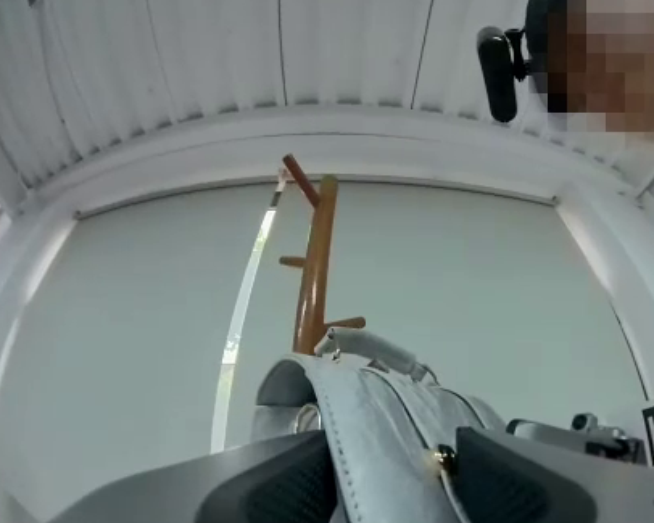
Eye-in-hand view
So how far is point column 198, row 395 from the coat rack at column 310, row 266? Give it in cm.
65.2 centimeters.
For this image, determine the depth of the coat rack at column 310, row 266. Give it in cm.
30.8 centimeters.
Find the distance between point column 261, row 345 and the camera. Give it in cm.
75.9 centimeters.
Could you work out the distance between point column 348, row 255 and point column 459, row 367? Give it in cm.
59.9 centimeters.
